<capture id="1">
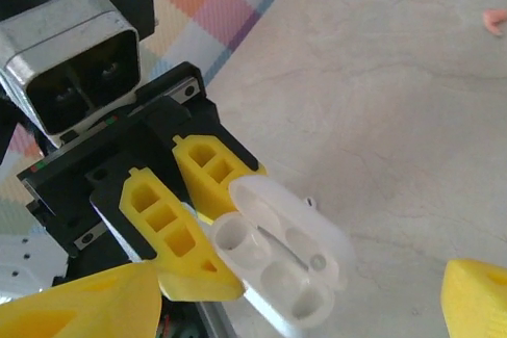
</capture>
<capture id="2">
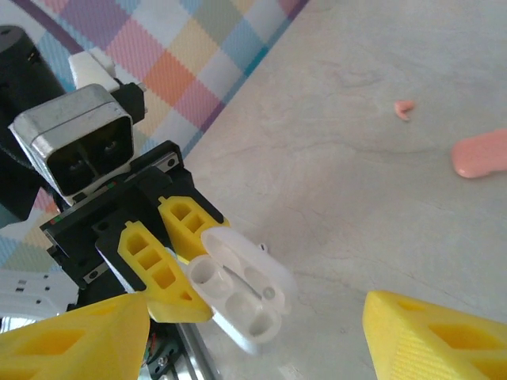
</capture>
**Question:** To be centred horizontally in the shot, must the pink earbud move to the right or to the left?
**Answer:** Left

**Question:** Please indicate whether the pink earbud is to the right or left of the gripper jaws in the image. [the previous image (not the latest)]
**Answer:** Right

